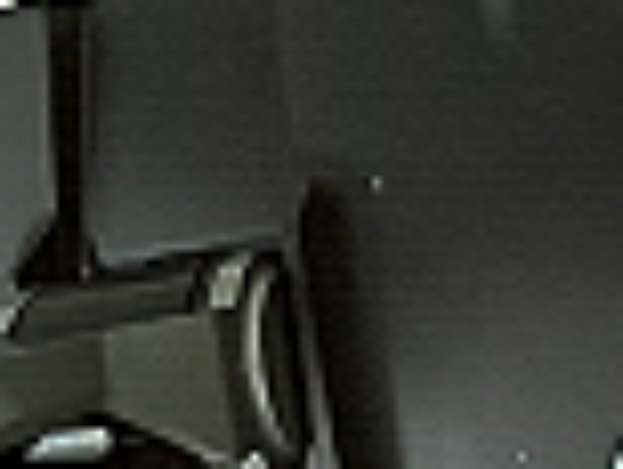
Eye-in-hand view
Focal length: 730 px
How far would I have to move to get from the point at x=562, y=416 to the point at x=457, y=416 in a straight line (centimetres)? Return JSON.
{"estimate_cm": 5.2}
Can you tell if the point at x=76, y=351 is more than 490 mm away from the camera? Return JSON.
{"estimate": false}
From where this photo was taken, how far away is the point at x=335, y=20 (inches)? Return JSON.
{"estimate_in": 17.8}
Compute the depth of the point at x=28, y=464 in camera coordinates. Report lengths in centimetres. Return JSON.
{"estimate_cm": 29.8}
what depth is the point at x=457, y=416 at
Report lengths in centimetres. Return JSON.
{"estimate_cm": 40.8}
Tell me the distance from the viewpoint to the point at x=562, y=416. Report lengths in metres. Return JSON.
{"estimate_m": 0.398}
